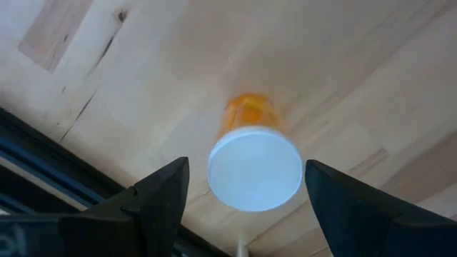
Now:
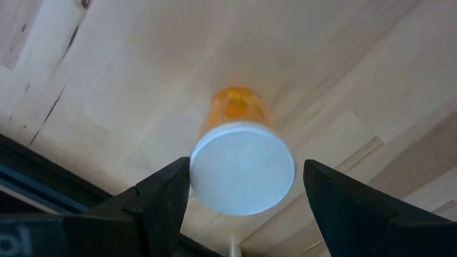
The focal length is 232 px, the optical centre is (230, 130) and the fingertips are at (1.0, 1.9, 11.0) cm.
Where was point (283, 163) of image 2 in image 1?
[292, 166]
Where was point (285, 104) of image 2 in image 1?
[297, 113]
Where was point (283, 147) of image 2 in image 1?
[292, 150]
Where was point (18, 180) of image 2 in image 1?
[49, 172]
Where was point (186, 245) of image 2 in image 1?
[196, 243]
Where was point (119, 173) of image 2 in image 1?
[137, 170]
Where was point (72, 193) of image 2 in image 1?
[94, 187]
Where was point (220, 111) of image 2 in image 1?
[236, 116]
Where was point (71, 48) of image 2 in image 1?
[105, 57]
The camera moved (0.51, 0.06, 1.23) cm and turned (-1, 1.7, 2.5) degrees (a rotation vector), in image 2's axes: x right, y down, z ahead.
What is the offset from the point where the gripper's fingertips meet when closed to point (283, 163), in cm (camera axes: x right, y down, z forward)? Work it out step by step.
In image 1: (292, 166)
Lens distortion: small
With the camera's turn undone = (292, 166) rotated by (1, -1.7, -2.5) degrees = (286, 159)
Shift in y = 159 - 163 = -4 px, too small to triangulate
Depth: about 9.4 cm
Right of the camera = (x - centre x) * depth / focal length = (283 - 230) * 9.4 / 232 = 2.1 cm
Down from the camera = (y - centre y) * depth / focal length = (163 - 130) * 9.4 / 232 = 1.3 cm
From the fingertips = (right, down, depth) - fingertips = (2.1, 1.3, 9.4) - (1.0, 1.9, 11.0) = (1.1, -0.6, -1.6) cm
Between the fingers? maybe
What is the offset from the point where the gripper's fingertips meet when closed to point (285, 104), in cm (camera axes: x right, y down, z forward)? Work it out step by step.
In image 1: (297, 113)
Lens distortion: small
With the camera's turn undone = (297, 113) rotated by (1, -1.7, -2.5) degrees = (289, 106)
Shift in x = 289 - 285 = 4 px, too small to triangulate
Depth: about 15.0 cm
Right of the camera = (x - centre x) * depth / focal length = (285 - 230) * 15.0 / 232 = 3.6 cm
Down from the camera = (y - centre y) * depth / focal length = (104 - 130) * 15.0 / 232 = -1.7 cm
From the fingertips = (right, down, depth) - fingertips = (3.6, -1.7, 15.0) - (1.0, 1.9, 11.0) = (2.6, -3.6, 4.0) cm
Between the fingers? no
